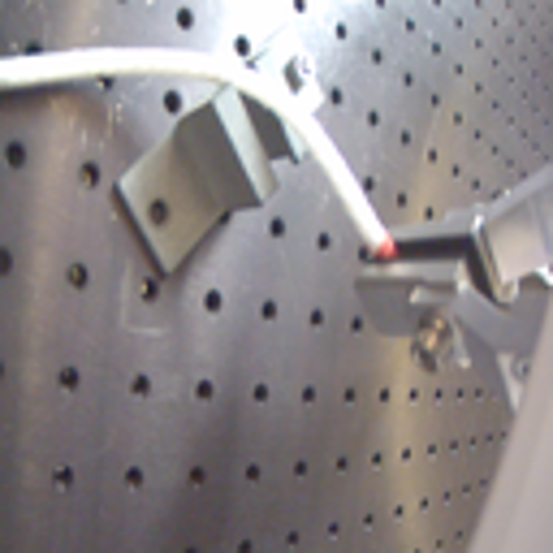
**The grey angled bracket located at x=196, y=174 — depth?**
approx. 15.3 cm

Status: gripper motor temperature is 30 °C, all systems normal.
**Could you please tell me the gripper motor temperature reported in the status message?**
30 °C

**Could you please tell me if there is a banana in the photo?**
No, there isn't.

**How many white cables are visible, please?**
There is one white cable.

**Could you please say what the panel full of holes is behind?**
The panel is behind the white cable and the metal brackets.

